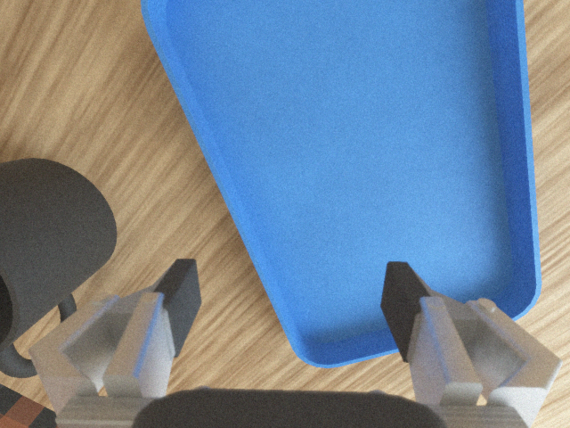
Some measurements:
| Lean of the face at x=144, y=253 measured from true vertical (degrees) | 90 |
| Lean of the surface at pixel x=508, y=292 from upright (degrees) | 1 |
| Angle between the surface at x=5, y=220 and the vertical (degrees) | 0 |
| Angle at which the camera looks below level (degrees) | 69 |
